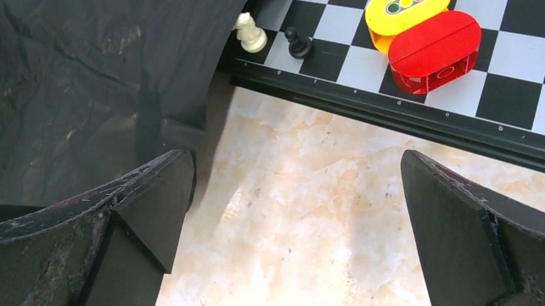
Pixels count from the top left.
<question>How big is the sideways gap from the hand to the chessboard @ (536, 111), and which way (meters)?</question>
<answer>It's 0.163 meters right.</answer>
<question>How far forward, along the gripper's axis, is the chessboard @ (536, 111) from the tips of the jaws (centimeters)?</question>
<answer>Something like 7.6 centimeters.</answer>
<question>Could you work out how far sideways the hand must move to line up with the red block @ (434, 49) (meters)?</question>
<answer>About 0.094 meters right.</answer>
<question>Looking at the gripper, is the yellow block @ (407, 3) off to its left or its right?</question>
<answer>Right, no doubt.</answer>
